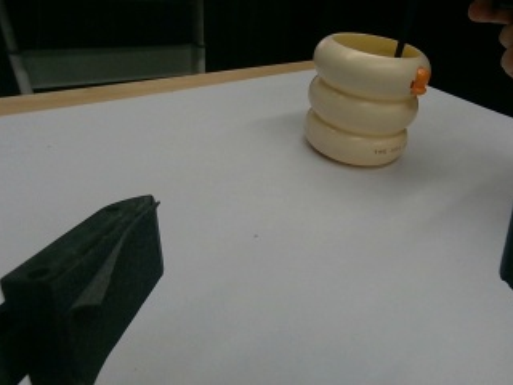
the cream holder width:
9.8 centimetres
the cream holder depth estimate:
27.8 centimetres
